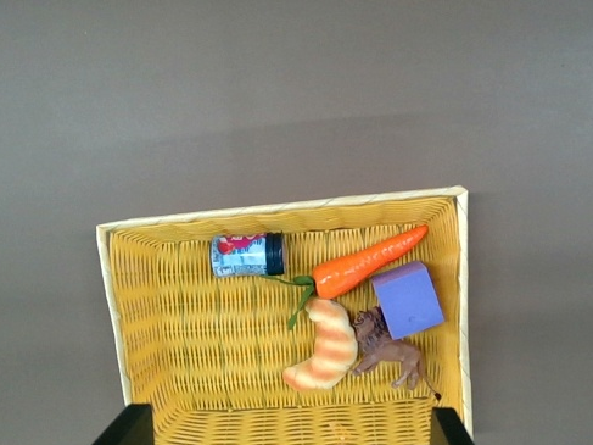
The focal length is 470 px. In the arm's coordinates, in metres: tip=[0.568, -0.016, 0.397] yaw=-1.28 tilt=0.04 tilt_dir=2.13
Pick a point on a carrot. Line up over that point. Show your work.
Carrot: at (337, 274)
Where the gripper would land: (329, 254)
Offset right in the image ≈ 0.009 m
Offset up in the image ≈ -0.018 m
Image right, in the arm's axes = (cos(yaw), sin(yaw)) = (cos(-1.28), sin(-1.28)) = (0.287, -0.958)
Image up, in the arm's axes = (-sin(yaw), cos(yaw)) = (0.958, 0.287)
Move = offset right × image right + offset up × image up = 0.009 × (0.287, -0.958) + (-0.018) × (0.958, 0.287) = (-0.015, -0.014) m
New position = tip + move = (0.568, -0.016) + (-0.015, -0.014) = (0.553, -0.030) m
Distance to move = √((-0.015)² + (-0.014)²) = 0.021 m
Already lined up (within 0.02 m)? 0.021 ≥ 0.02, so no
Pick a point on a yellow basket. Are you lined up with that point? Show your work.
Yellow basket: at (207, 346)
Where the gripper would land: (329, 254)
Offset right in the image ≈ -0.150 m
Offset up in the image ≈ -0.113 m
Image right, in the arm's axes = (cos(yaw), sin(yaw)) = (cos(-1.28), sin(-1.28)) = (0.287, -0.958)
Image up, in the arm's axes = (-sin(yaw), cos(yaw)) = (0.958, 0.287)
Move = offset right × image right + offset up × image up = -0.150 × (0.287, -0.958) + (-0.113) × (0.958, 0.287) = (-0.151, 0.111) m
New position = tip + move = (0.568, -0.016) + (-0.151, 0.111) = (0.417, 0.095) m
Distance to move = √((-0.151)² + 0.111²) = 0.187 m
Lined up (within 0.02 m)? 0.187 ≥ 0.02, so no
